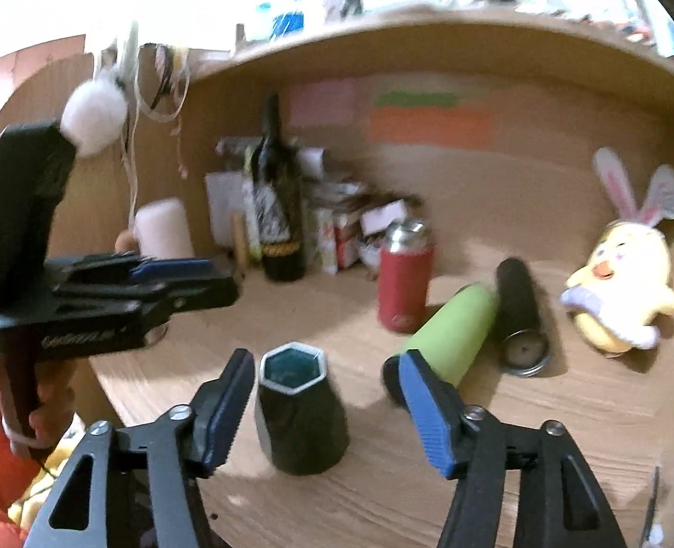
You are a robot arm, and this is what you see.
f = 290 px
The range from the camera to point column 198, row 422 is 6.4 centimetres.
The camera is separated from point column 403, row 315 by 32.6 centimetres.
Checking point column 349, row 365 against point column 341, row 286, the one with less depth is point column 349, row 365.
